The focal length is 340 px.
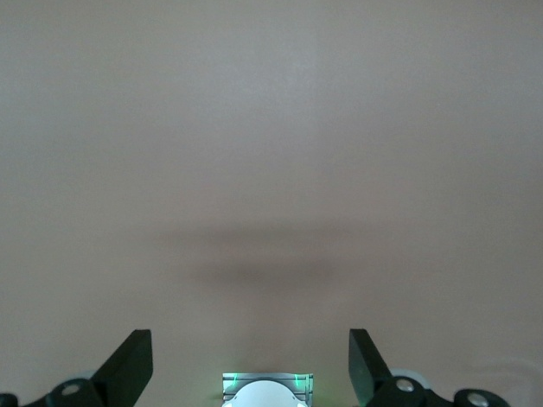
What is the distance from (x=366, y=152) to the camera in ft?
2.04

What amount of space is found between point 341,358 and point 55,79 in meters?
0.78

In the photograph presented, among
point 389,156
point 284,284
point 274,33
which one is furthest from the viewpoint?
point 284,284

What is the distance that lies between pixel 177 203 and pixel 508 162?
0.63 metres

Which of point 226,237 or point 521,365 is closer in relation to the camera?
point 226,237

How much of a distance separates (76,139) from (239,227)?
1.128 feet

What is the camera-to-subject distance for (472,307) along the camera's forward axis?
677mm

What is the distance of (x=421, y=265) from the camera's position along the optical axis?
66.2 centimetres

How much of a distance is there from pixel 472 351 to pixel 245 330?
481mm

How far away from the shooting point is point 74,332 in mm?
693

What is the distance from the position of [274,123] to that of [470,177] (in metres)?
0.39

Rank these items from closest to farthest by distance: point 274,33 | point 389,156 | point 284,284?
point 274,33 < point 389,156 < point 284,284

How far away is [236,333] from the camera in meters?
0.69

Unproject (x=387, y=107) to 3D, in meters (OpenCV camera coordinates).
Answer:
(0.211, -0.174, 0.607)

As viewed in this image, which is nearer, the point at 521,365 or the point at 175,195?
the point at 175,195

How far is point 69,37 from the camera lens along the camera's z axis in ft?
1.93

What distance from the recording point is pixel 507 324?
2.244ft

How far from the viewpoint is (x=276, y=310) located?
681 millimetres

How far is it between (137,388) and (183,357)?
25.09 inches

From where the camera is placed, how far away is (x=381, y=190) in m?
0.64

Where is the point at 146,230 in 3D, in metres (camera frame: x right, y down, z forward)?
(-0.244, 0.052, 0.652)

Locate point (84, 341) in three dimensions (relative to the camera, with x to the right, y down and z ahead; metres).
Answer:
(-0.394, 0.291, 0.697)
